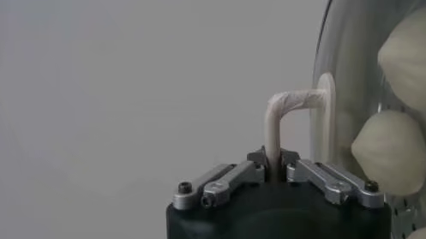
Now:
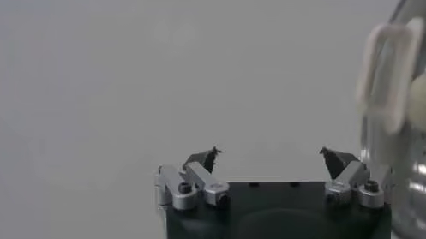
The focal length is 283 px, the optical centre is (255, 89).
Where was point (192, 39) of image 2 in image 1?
[112, 120]
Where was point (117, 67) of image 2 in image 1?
[33, 178]
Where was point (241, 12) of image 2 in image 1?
[158, 73]
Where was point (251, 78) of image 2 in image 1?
[190, 144]
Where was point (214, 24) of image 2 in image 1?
[132, 95]
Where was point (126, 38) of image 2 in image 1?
[36, 140]
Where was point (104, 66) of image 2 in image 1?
[18, 181]
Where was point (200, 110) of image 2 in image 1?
[142, 198]
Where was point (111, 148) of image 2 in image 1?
out of view
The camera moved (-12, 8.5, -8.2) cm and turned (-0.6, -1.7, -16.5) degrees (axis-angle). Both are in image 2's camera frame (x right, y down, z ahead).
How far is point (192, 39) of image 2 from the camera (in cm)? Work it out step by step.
In image 1: (112, 120)
Lens distortion: small
Without the rotation = (112, 120) rotated by (0.6, 1.7, 16.5) degrees = (120, 77)
Disparity in x = 120 - 192 = -72 px
Pixels from centre = 120 - 255 = -135 px
Depth = (focal length * move right - pixels from centre * move ahead) / disparity = (283 * (-12) - (-135) * (-8.2)) / (-72) = (-3396 - 1107) / (-72) = -4503 / (-72) = 62.5 cm
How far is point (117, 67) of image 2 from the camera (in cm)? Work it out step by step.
In image 1: (33, 178)
Lens distortion: small
Without the rotation = (33, 178) rotated by (0.6, 1.7, 16.5) degrees = (31, 109)
Disparity in x = 31 - 117 = -86 px
Pixels from centre = 31 - 255 = -224 px
Depth = (focal length * move right - pixels from centre * move ahead) / disparity = (283 * (-12) - (-224) * (-8.2)) / (-86) = (-3396 - 1836.8) / (-86) = -5232.8 / (-86) = 60.8 cm
